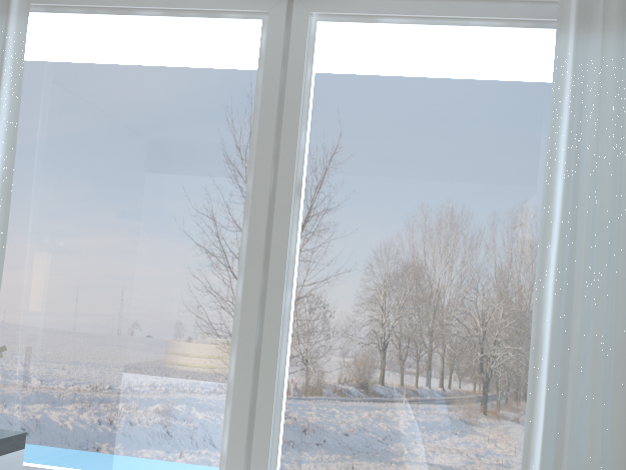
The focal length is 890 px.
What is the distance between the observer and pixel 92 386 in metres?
3.30

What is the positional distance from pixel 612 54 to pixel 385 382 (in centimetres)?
135

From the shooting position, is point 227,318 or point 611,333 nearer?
point 611,333

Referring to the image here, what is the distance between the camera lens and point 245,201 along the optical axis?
3259mm

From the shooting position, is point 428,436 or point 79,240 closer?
point 428,436

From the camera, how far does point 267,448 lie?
3143 millimetres

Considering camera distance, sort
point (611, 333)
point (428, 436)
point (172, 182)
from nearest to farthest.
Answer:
point (611, 333) → point (428, 436) → point (172, 182)

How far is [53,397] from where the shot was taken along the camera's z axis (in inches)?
131

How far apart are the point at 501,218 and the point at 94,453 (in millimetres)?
1709

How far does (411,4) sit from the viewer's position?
322 cm

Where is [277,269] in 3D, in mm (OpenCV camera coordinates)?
(-127, 123, 3200)

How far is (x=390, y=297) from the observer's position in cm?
316

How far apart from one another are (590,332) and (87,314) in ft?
5.90

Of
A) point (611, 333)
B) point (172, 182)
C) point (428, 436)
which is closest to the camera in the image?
point (611, 333)

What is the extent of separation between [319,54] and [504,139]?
0.75 m

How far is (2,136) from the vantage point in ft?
10.8

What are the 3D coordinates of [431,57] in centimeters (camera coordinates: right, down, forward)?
(43, -65, 322)

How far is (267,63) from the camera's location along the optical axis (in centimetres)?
328

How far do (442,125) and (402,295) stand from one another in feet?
2.05

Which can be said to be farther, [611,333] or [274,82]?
[274,82]

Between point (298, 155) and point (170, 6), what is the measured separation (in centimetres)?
77

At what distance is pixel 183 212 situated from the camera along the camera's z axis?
3308 millimetres

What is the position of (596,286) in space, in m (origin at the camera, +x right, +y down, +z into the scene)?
(0.92, 0.16, 2.88)
